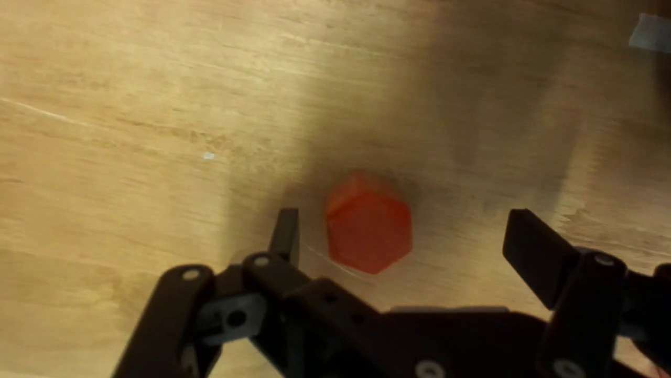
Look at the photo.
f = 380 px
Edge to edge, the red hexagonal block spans 3 cm.
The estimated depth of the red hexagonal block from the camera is 15 cm.
